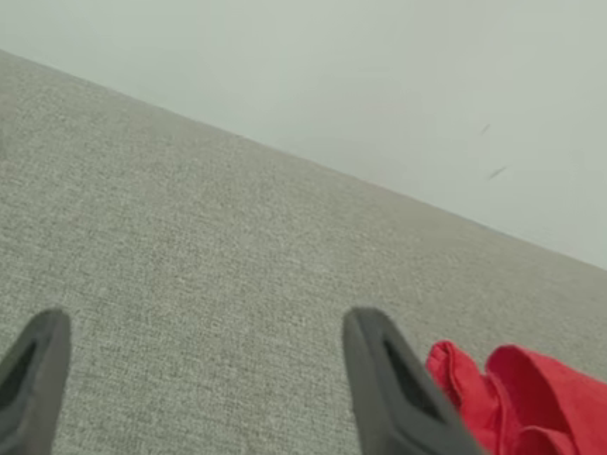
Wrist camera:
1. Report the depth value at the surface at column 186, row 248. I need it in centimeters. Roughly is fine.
28cm
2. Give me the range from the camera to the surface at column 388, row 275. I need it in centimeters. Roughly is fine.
33cm
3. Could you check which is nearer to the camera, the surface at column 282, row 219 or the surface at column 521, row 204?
the surface at column 282, row 219
